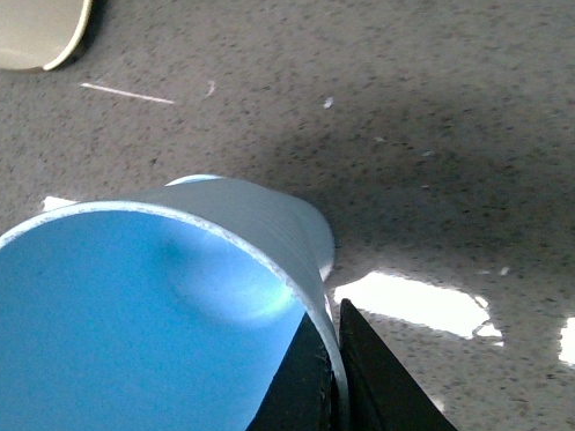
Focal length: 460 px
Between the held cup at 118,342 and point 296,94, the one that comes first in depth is the held cup at 118,342.
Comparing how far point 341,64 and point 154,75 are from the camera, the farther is point 154,75.
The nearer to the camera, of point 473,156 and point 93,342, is point 93,342.
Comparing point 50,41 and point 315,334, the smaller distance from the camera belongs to point 315,334.
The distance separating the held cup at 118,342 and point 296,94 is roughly 16 cm.
